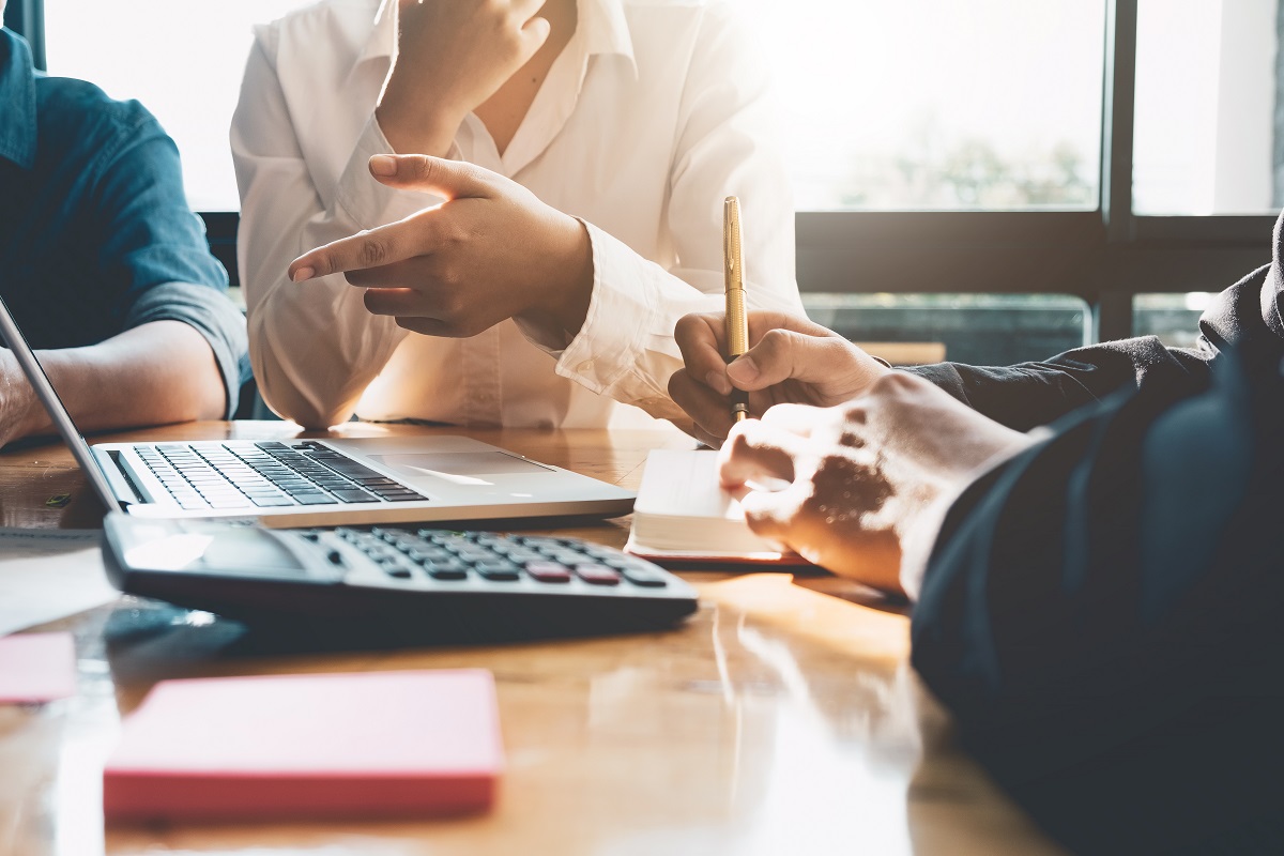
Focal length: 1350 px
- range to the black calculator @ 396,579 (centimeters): 47
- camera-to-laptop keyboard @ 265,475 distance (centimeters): 70
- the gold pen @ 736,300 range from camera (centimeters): 80
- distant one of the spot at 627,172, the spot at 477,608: spot at 627,172
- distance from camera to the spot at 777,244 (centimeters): 114
